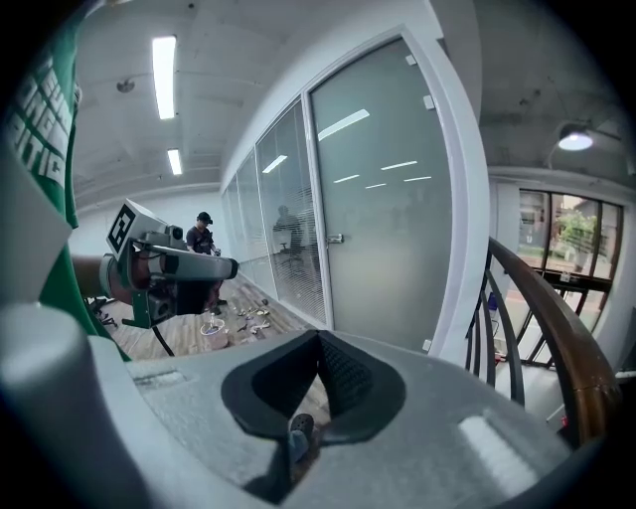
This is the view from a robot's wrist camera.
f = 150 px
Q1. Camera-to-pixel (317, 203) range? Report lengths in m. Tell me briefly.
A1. Judging by eye, pixel (317, 203) is 1.13 metres from the camera.

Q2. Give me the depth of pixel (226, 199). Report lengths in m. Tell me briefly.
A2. From the lens, pixel (226, 199) is about 3.45 metres away.

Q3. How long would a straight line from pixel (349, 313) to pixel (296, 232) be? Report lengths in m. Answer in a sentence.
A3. Measured point to point, pixel (349, 313) and pixel (296, 232) are 0.88 metres apart.

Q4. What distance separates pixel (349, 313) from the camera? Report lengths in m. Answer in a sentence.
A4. In this image, the depth of pixel (349, 313) is roughly 1.20 metres.

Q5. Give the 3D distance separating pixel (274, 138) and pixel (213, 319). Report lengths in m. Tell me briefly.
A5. The distance from pixel (274, 138) to pixel (213, 319) is 2.07 metres.

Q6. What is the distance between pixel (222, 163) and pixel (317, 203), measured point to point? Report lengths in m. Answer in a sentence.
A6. A string stretched from pixel (222, 163) to pixel (317, 203) would measure 4.01 metres.

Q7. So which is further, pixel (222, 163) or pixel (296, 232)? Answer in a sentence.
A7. From the camera's viewpoint, the farther of pixel (222, 163) and pixel (296, 232) is pixel (222, 163).

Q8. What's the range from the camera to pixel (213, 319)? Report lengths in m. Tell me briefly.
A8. The range from the camera to pixel (213, 319) is 1.36 metres.

